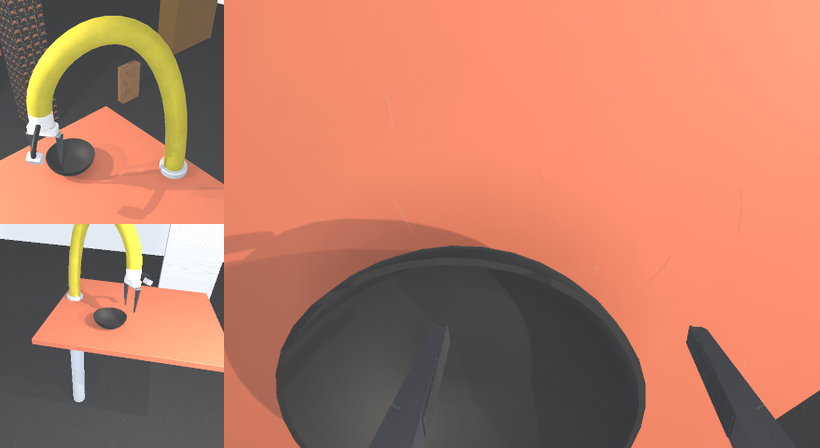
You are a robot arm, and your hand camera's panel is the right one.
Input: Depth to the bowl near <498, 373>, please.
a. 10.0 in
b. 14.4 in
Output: a
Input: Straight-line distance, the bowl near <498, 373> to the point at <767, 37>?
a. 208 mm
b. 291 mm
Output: a
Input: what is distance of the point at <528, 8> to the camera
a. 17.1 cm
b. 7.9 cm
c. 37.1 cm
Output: a
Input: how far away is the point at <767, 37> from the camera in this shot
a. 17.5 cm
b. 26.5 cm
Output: a
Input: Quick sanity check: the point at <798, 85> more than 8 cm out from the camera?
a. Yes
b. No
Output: a
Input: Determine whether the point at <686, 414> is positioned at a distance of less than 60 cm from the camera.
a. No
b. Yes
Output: b
